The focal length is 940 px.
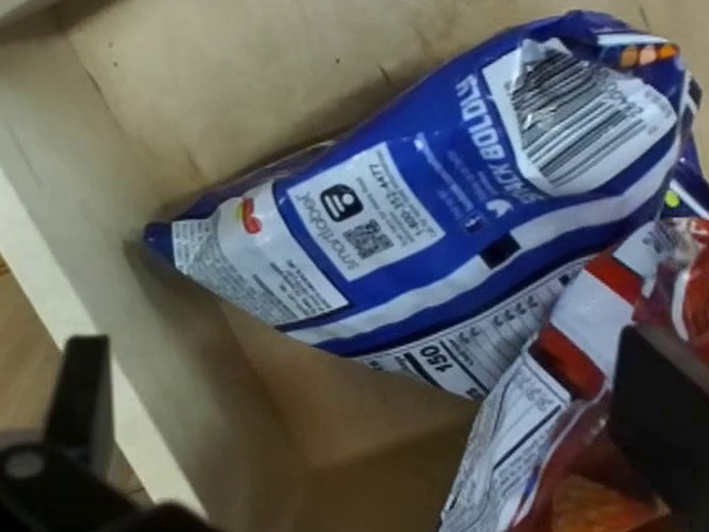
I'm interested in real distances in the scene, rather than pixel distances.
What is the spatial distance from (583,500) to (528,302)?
0.054 m

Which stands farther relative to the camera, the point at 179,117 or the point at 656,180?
the point at 179,117

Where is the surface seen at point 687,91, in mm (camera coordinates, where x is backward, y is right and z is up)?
(-236, 75, 40)

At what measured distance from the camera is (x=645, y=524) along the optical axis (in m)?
0.238

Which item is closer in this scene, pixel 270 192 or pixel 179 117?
pixel 270 192

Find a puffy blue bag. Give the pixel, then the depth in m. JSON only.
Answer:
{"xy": [448, 194], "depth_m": 0.240}

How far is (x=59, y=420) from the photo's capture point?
0.408 feet

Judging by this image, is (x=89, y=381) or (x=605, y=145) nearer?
(x=89, y=381)

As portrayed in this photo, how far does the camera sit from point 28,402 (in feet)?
1.950

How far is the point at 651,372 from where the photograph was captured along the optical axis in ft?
0.521

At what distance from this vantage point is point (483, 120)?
0.756 feet

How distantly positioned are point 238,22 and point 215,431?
0.416 feet

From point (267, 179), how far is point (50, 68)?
77mm

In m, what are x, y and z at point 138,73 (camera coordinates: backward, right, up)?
(-0.298, -0.070, 0.062)

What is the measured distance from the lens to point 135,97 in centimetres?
30.1

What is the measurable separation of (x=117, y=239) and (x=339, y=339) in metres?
0.072

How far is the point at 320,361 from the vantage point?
0.333 m

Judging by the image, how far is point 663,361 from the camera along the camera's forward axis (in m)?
0.155
